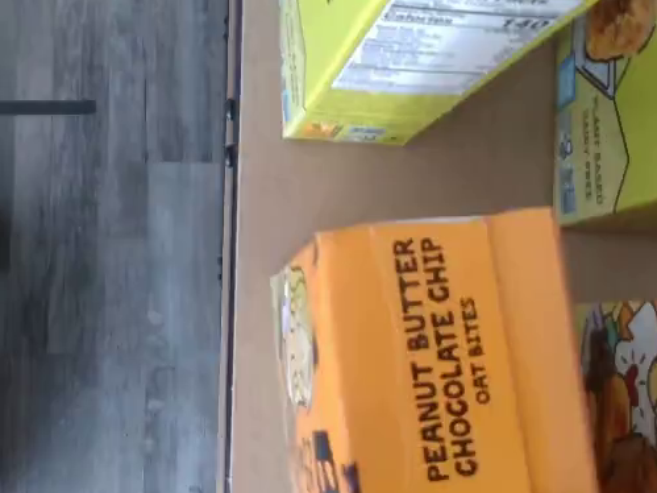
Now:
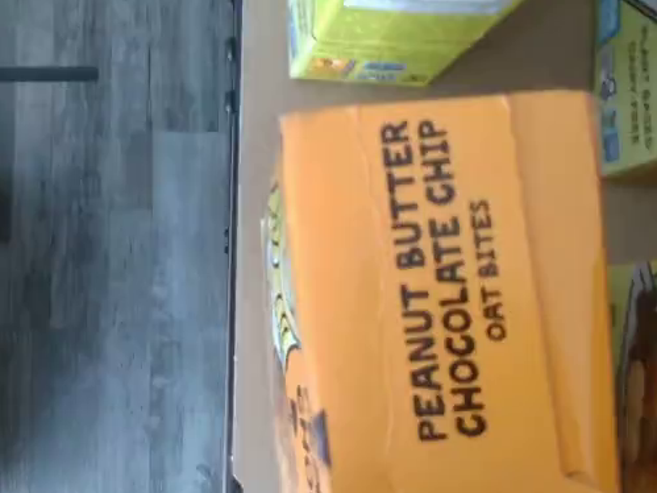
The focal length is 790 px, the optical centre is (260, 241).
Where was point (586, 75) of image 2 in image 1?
[548, 134]
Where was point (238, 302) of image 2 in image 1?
[238, 339]
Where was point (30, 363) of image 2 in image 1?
[28, 388]
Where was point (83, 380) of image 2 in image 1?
[79, 404]
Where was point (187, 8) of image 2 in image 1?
[182, 44]
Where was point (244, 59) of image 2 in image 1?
[243, 121]
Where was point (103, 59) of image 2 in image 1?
[101, 94]
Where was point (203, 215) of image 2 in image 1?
[197, 243]
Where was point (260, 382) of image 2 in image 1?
[257, 411]
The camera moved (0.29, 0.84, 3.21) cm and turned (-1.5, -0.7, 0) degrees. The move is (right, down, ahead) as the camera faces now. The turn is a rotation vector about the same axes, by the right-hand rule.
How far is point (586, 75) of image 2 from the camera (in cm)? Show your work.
Same point in image 1: (548, 134)
Lens distortion: small
Corrected for the turn = (548, 134) rotated by (1.5, 0.7, 0) degrees = (560, 112)
Parallax in y = 112 - 75 = 37 px
Pixels from centre = 112 - 241 = -129 px
Depth = (focal length * move down - pixels from centre * move ahead) / parallax = (790 * 0.84 - (-129) * 3.21) / 37 = (663.6 - (-414.09)) / 37 = 1077.69 / 37 = 29.1 cm
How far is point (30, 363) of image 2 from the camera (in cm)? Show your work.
Same point in image 1: (28, 388)
Lens distortion: small
Corrected for the turn = (28, 388) rotated by (1.5, 0.7, 0) degrees = (39, 366)
Parallax in x = 39 - 30 = 9 px, too small to triangulate
Depth by eye: about 97.7 cm
